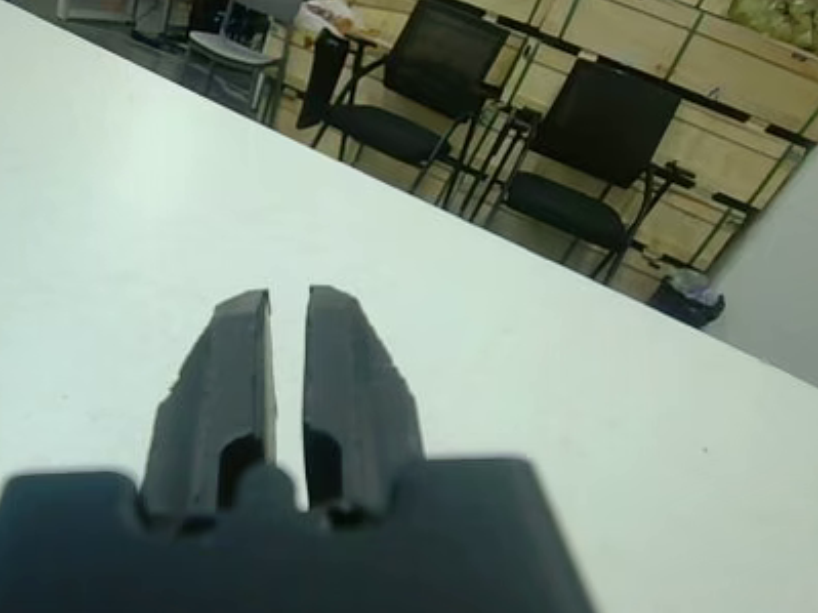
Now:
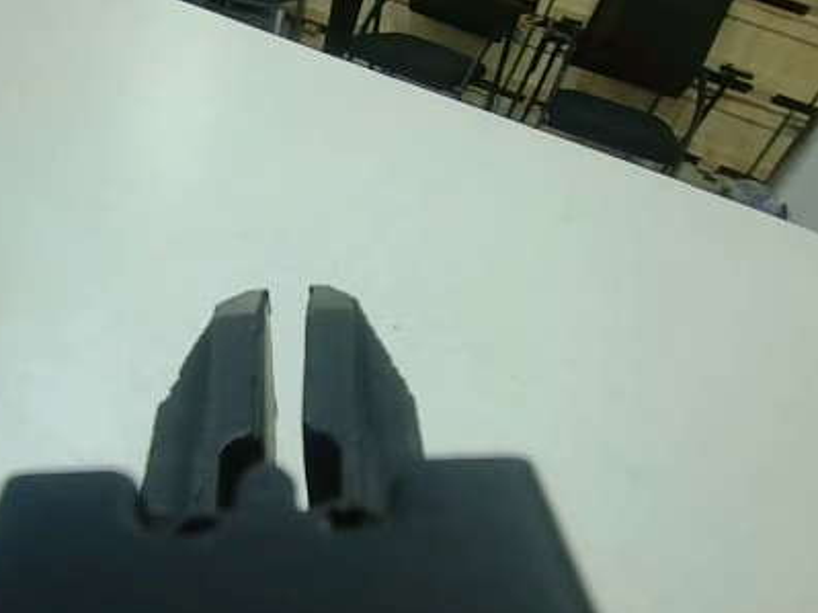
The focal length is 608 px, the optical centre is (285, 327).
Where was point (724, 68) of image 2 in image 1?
[670, 165]
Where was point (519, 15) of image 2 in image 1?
[485, 100]
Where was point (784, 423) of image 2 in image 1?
[685, 541]
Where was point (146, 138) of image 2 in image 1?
[127, 228]
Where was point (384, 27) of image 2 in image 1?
[359, 100]
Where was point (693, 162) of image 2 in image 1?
[639, 249]
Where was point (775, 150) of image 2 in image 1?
[715, 243]
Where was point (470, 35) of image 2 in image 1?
[438, 115]
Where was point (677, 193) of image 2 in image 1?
[611, 303]
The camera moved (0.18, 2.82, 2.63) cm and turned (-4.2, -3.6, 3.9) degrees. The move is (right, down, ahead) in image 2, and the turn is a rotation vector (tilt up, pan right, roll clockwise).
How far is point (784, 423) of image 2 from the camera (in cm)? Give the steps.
Match in image 1: (685, 541)
Lens distortion: small
Corrected for the turn = (685, 541) rotated by (4.2, 3.6, -3.9) degrees = (745, 471)
Parallax in y = 471 - 423 = 48 px
Pixels from centre = 471 - 327 = 144 px
Depth = (focal length · move down - pixels from centre · move ahead) / parallax = (608 · 2.82 - 144 · 2.63) / 48 = (1714.56 - 378.72) / 48 = 1335.84 / 48 = 27.8 cm
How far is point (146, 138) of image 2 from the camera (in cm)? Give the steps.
Match in image 1: (127, 228)
Lens distortion: small
Corrected for the turn = (127, 228) rotated by (4.2, 3.6, -3.9) degrees = (157, 193)
Parallax in y = 193 - 138 = 55 px
Pixels from centre = 193 - 327 = -134 px
Depth = (focal length · move down - pixels from centre · move ahead) / parallax = (608 · 2.82 - (-134) · 2.63) / 55 = (1714.56 - (-352.42)) / 55 = 2066.98 / 55 = 37.6 cm
